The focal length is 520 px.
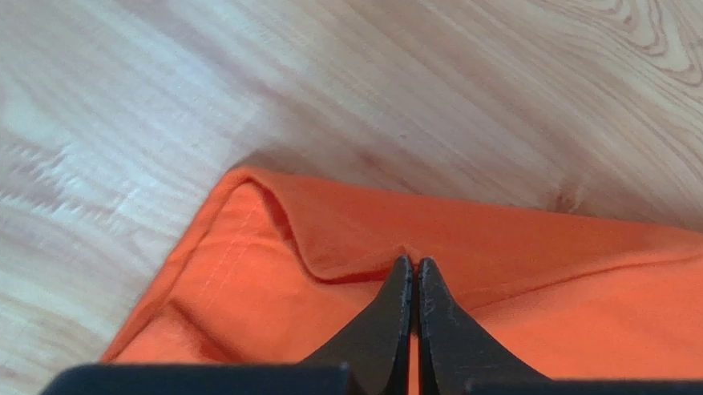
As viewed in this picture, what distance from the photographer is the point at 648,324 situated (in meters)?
0.283

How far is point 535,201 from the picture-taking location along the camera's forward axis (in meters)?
0.255

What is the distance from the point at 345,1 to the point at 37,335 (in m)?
0.195

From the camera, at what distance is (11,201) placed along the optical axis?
0.225m

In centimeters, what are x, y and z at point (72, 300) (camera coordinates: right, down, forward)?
(-11.9, 4.4, 23.9)

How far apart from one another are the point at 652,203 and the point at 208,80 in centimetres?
23.1

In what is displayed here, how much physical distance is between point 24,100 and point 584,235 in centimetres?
25.4

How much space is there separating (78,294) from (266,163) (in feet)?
0.321

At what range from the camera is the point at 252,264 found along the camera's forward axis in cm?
24.2

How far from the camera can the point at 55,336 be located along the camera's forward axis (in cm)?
24.2

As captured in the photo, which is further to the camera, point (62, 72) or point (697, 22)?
point (697, 22)

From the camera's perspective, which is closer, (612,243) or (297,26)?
(297,26)

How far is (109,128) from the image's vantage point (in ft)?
0.728

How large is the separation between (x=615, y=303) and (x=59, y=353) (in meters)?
0.277

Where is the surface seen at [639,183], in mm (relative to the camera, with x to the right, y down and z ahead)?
(153, -8, 260)

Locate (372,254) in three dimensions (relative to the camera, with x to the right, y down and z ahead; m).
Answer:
(0.010, 0.026, 0.237)

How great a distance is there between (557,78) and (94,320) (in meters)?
0.238

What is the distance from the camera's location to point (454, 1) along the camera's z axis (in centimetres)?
22.4

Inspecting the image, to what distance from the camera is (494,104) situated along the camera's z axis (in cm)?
23.9

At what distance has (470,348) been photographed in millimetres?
83

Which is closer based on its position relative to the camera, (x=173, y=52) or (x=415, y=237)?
(x=173, y=52)
